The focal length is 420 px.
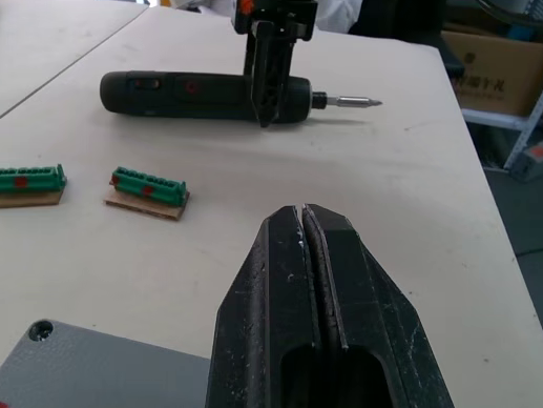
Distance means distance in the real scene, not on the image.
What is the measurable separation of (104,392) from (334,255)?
95 mm

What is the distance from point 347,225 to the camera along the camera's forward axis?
0.079 m

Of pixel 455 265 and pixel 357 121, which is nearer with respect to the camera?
pixel 455 265

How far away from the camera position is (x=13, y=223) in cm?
24.4

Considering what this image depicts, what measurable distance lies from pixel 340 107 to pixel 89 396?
33.2 centimetres

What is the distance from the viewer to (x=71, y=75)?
390 millimetres

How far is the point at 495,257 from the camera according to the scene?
267 mm

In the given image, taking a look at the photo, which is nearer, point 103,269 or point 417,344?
point 417,344

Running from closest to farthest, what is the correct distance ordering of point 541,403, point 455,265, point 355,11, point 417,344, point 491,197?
1. point 417,344
2. point 541,403
3. point 455,265
4. point 491,197
5. point 355,11

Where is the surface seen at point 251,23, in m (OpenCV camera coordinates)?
(-0.015, -0.132, 0.296)

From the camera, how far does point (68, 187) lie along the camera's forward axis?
27.3 centimetres

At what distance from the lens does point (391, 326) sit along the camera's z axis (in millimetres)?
63

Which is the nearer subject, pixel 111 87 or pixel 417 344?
pixel 417 344

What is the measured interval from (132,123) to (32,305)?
0.584 ft

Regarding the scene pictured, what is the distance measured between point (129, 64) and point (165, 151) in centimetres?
16.5

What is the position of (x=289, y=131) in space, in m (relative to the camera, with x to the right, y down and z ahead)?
(0.015, -0.061, 0.350)

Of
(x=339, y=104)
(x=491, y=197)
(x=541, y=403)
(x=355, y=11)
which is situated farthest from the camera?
(x=355, y=11)

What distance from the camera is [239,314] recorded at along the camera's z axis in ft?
0.218

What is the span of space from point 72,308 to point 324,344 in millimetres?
182

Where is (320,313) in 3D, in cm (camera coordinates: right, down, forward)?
(0.8, 1.7, 6.6)

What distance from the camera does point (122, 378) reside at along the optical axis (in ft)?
0.426

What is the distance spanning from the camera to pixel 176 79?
1.099 ft

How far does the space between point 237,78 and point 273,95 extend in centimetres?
3.6
